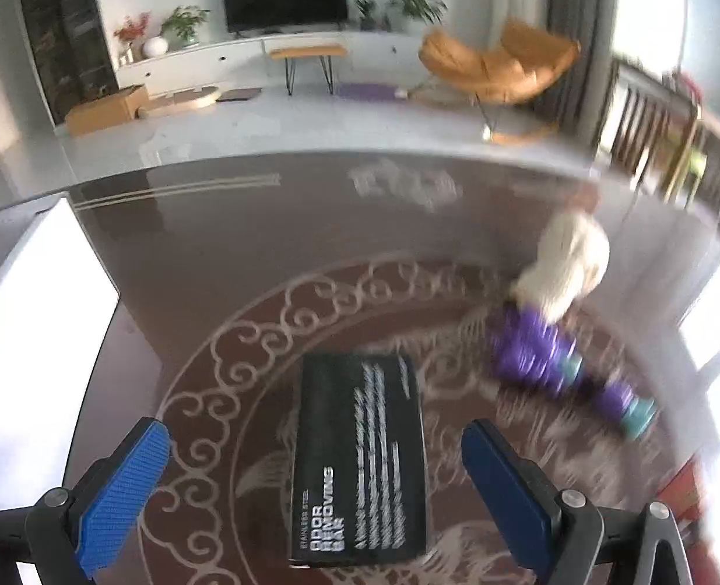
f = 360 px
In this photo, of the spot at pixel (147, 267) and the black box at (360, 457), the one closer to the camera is the black box at (360, 457).
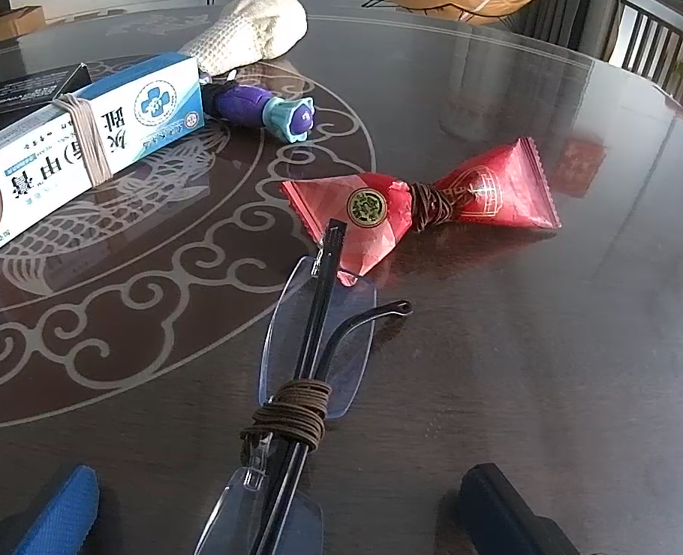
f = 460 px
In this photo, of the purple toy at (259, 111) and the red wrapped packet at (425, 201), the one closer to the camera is the red wrapped packet.
